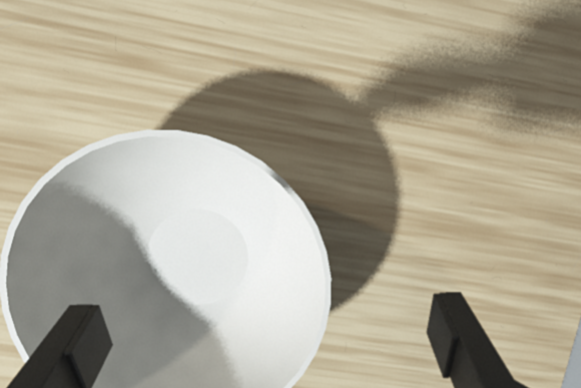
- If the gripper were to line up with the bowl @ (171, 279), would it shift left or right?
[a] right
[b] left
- b
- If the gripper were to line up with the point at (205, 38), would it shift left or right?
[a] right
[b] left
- b
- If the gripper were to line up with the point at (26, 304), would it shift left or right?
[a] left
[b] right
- a
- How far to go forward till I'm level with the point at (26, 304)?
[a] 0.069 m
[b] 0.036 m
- a
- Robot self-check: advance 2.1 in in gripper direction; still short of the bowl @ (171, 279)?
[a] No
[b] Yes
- b
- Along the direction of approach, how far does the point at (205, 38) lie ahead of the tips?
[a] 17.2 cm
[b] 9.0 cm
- a
